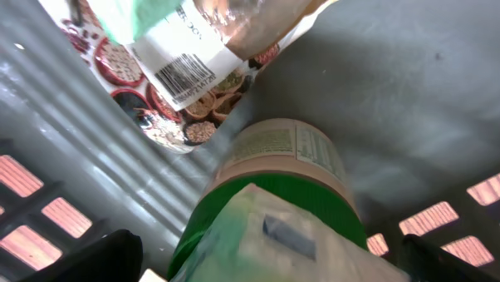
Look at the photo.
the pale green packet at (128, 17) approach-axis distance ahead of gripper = 1.4 centimeters
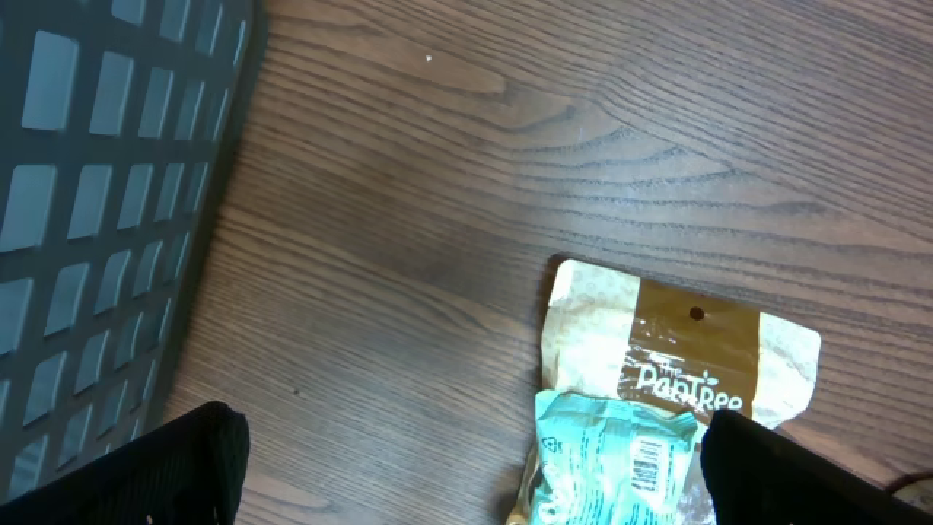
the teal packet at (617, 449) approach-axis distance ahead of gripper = 10.0 centimeters
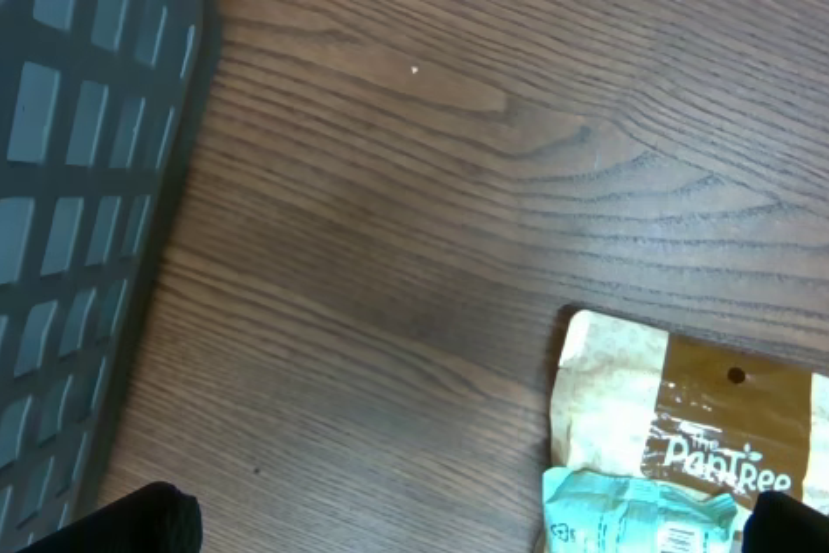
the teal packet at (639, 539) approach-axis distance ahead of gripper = 10.1 centimeters
